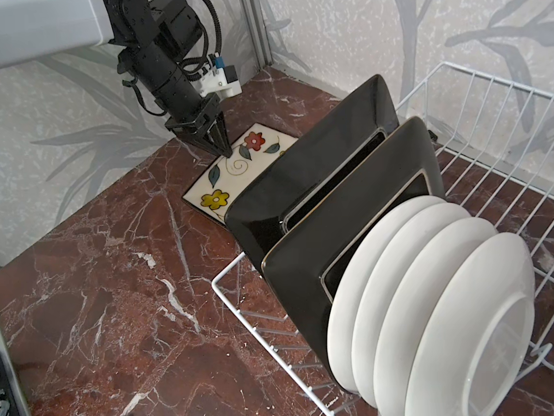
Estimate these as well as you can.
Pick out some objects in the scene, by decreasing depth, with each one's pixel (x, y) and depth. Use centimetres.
1. floral ceramic tile: [216, 188]; 58.2 cm
2. black rectangular plate: [260, 215]; 28.3 cm
3. white plate: [346, 300]; 26.6 cm
4. white plate: [398, 255]; 26.2 cm
5. black rectangular plate: [298, 268]; 25.3 cm

